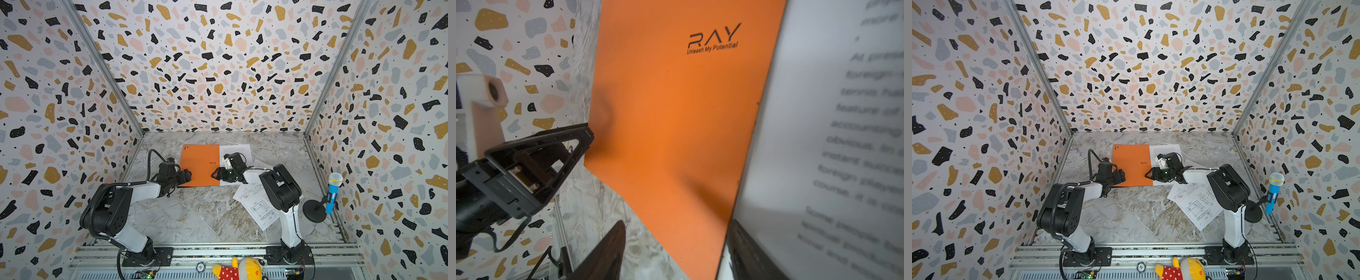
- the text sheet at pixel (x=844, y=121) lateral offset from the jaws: Right: 7.0 cm.
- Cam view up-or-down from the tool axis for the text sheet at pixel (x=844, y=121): Up.
